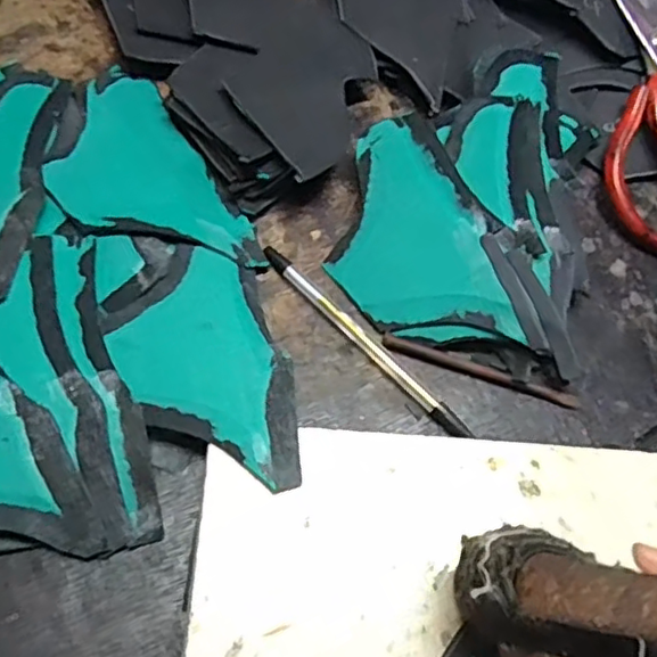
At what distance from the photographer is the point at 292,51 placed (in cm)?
39.1

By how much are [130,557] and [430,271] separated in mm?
189

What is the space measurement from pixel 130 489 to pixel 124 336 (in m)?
0.069

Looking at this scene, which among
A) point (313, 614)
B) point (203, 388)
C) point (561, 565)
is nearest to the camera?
point (561, 565)

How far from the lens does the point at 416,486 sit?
29.3 cm

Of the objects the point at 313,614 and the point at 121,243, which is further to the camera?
the point at 121,243

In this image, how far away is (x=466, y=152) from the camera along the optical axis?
361 mm

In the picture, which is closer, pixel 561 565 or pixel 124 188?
pixel 561 565

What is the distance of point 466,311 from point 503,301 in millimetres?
18

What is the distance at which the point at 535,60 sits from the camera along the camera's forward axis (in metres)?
0.400

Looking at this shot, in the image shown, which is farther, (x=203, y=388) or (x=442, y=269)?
(x=442, y=269)

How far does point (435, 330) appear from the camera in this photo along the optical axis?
0.342 metres

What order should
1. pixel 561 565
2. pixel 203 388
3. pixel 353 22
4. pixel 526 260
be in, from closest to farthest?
pixel 561 565
pixel 203 388
pixel 526 260
pixel 353 22

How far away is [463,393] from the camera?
339 millimetres

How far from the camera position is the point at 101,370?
0.306 meters

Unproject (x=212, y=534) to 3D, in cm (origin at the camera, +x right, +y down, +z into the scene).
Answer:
(-4.6, 8.1, 27.5)

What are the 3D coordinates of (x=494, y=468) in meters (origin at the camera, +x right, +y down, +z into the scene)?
(0.071, 0.060, 0.299)

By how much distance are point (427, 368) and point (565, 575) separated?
0.150 m

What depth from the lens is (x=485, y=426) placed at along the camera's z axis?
331 mm

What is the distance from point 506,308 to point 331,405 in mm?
95

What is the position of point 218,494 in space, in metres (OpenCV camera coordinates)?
(-0.045, 0.067, 0.282)

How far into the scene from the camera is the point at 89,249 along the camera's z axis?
335mm

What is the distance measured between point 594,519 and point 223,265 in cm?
20.4
